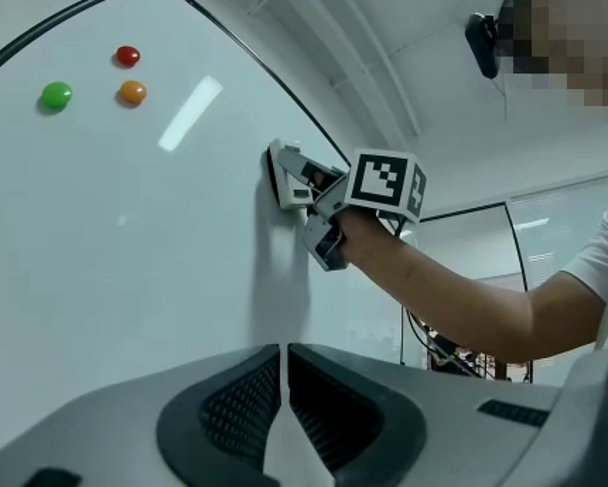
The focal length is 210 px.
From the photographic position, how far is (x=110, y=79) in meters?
0.14

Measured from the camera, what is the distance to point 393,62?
168.5 cm

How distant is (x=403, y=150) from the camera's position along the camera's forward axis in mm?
2539

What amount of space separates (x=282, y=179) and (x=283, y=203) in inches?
1.44

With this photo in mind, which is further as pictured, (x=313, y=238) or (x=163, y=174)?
(x=313, y=238)

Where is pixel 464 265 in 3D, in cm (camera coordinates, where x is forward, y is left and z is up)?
(288.9, -245.5, -33.3)

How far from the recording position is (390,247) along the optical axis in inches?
9.48

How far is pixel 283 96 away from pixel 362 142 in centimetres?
234.7

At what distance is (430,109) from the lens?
2.09m

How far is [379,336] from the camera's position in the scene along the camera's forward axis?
60.4cm

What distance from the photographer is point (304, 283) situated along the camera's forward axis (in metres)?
0.35

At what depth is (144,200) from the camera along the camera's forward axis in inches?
6.77

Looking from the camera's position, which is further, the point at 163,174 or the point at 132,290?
the point at 163,174

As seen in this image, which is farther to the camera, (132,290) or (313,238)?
(313,238)

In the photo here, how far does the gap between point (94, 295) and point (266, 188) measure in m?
0.26

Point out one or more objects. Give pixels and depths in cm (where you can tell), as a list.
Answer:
- red magnet (125, 55)
- eraser (283, 176): 31.0 cm
- green magnet (57, 98)
- orange magnet (130, 95): 15.8 cm
- whiteboard (82, 266)

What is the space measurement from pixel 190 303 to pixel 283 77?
62.60 inches

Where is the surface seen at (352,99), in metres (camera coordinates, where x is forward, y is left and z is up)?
(2.133, -0.571, 1.612)
